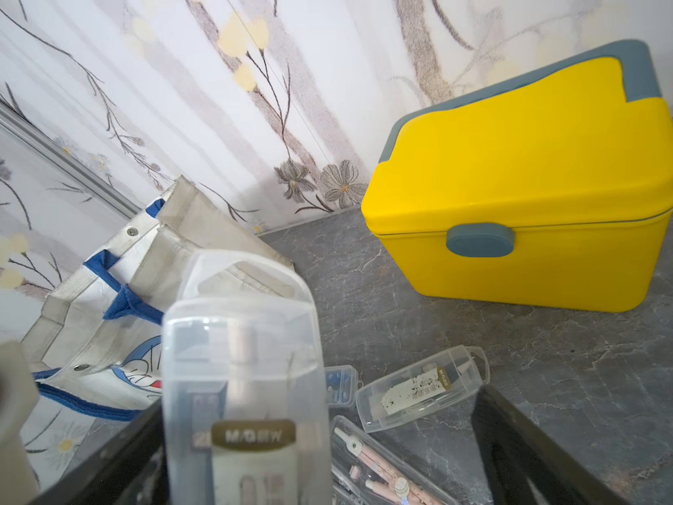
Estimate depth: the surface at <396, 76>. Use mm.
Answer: 390
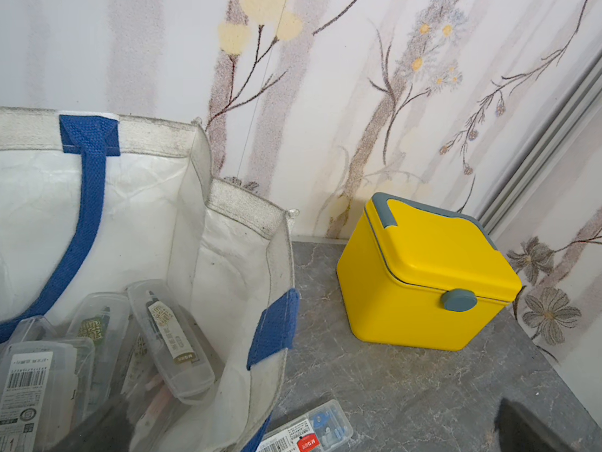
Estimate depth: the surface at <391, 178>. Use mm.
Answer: 668
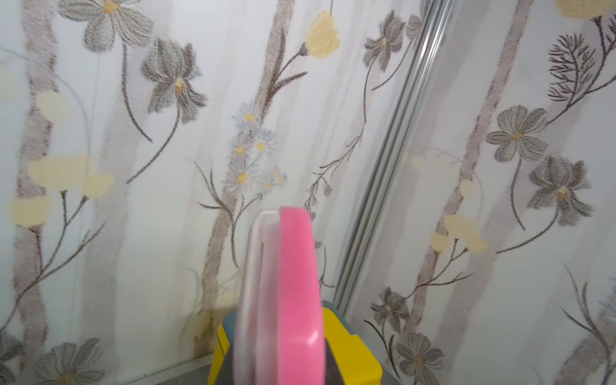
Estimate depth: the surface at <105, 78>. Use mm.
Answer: 340
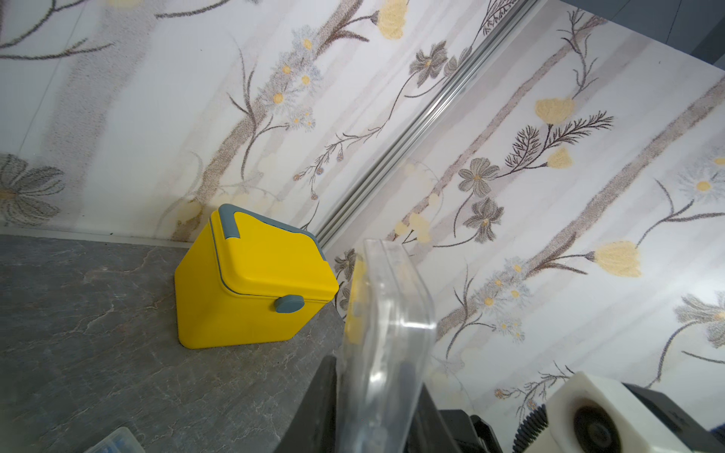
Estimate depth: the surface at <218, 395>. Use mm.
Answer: 342
